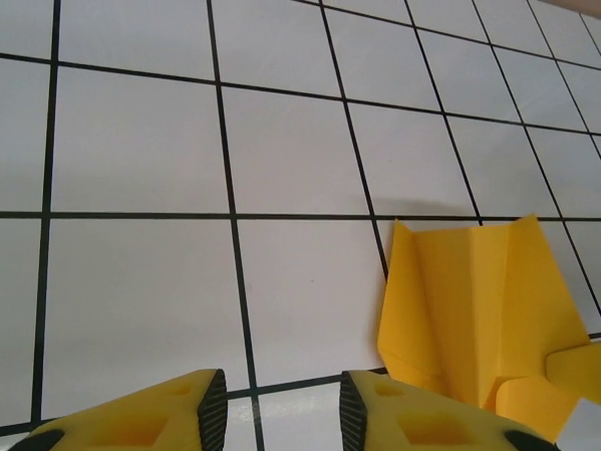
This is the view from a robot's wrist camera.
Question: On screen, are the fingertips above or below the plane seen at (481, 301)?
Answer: Below.

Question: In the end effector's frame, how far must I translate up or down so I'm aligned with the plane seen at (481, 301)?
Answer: Down by 64mm.

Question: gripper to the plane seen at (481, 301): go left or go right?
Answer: Right.

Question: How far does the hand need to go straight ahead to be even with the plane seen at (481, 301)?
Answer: About 128mm.

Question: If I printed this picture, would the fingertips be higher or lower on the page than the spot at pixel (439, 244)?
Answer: Lower.

